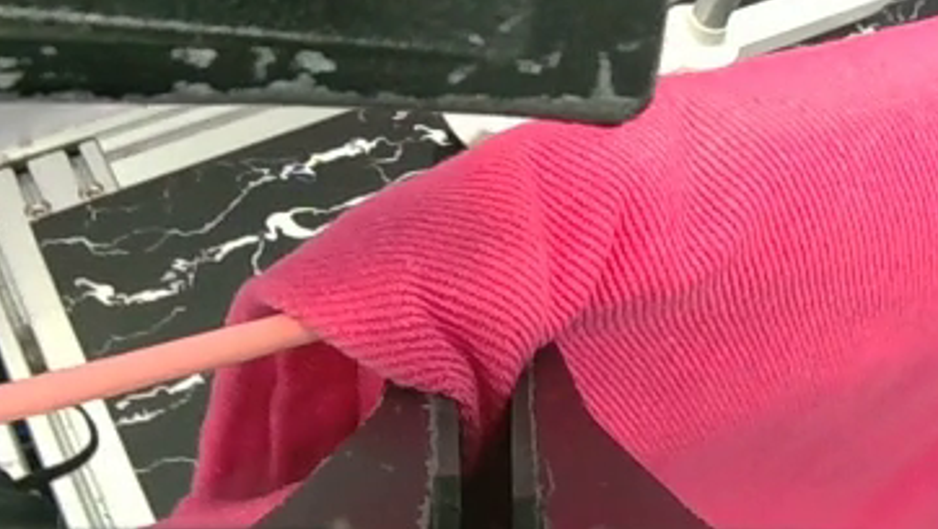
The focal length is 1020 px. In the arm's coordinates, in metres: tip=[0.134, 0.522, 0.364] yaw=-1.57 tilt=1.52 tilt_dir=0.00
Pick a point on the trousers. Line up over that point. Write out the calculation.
Trousers: at (882, 265)
Spot straight below the gripper: (487, 355)
Offset right in the image: about 0.064 m
Offset up in the image: about 0.019 m
Image right, in the arm's axes = (cos(yaw), sin(yaw)) = (cos(-1.57), sin(-1.57)) = (0.001, -1.000)
Image up, in the arm's axes = (-sin(yaw), cos(yaw)) = (1.000, 0.001)
Move = offset right * image right + offset up * image up = 0.064 * (0.001, -1.000) + 0.019 * (1.000, 0.001) = (0.019, -0.064) m
Target = tip + move = (0.134, 0.522) + (0.019, -0.064) = (0.153, 0.458) m
Distance to move = sqrt(0.019^2 + (-0.064)^2) = 0.067 m
Lined up already (within 0.02 m)? 0.067 >= 0.02, so no
